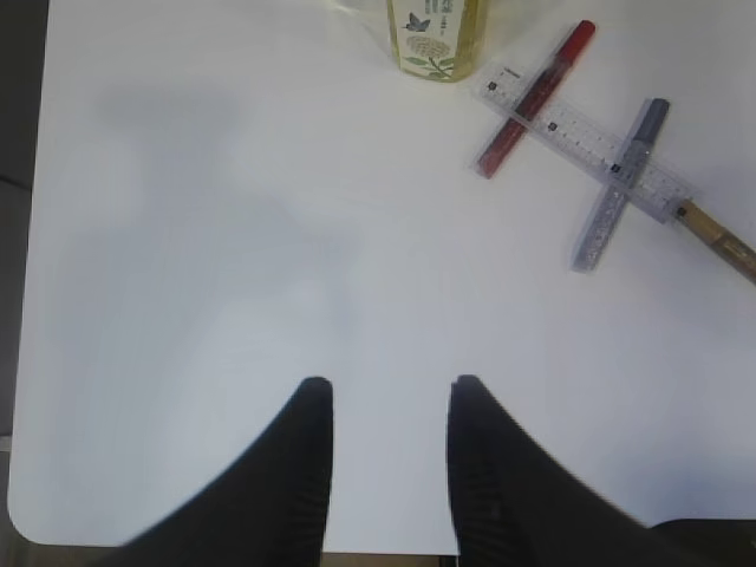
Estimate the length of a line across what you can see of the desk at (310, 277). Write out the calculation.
Real size ≈ 49.6 cm
Edge pixels: (26, 277), (742, 277)
Size in pixels = 742 - 26 = 716 px
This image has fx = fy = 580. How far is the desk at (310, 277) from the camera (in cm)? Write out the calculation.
Depth = focal length × real size / size in pixels = 580 × 49.6 / 716 = 40.2 cm
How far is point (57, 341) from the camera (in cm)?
41.7
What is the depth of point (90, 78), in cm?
44.3
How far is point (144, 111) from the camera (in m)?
0.436
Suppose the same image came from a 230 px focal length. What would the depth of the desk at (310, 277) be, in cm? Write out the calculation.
Depth = focal length × real size / size in pixels = 230 × 49.6 / 716 = 15.9 cm
